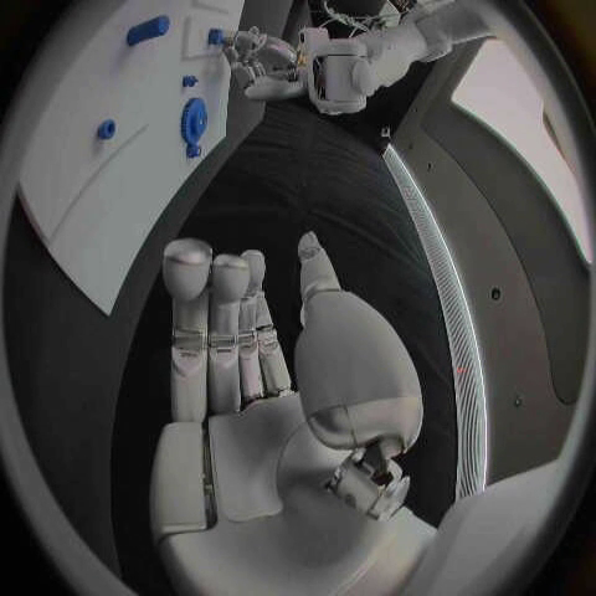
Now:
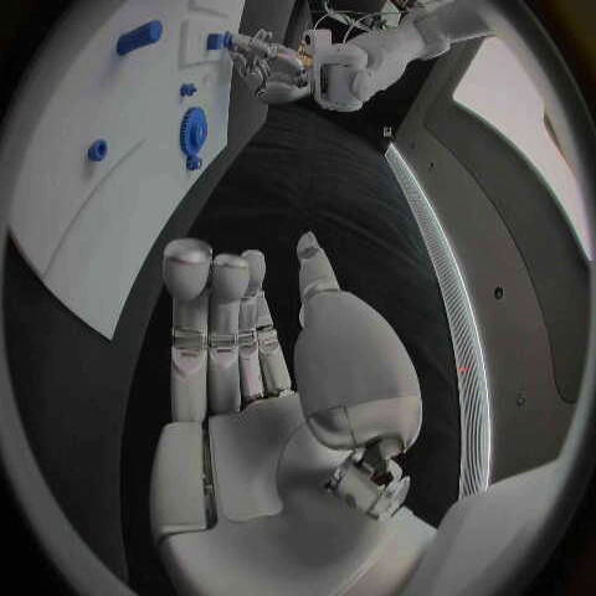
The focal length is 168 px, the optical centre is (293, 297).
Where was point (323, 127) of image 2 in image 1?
[322, 128]
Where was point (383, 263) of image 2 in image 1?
[380, 262]
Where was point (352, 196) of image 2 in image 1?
[349, 196]
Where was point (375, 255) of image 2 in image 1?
[372, 254]
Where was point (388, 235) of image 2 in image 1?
[385, 235]
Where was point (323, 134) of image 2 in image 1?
[322, 135]
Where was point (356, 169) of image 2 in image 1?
[355, 170]
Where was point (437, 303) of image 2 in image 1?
[434, 303]
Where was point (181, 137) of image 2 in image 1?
[182, 125]
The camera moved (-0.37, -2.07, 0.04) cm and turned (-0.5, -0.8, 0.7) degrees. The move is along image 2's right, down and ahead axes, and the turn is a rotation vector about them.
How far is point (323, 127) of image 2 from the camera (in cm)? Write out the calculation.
Match in image 1: (322, 128)
Lens distortion: too large to triangulate
Depth by eye ≈ 154.2 cm
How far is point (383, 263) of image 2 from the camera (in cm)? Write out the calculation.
Match in image 1: (380, 262)
Lens distortion: too large to triangulate
Depth by eye ≈ 100.8 cm
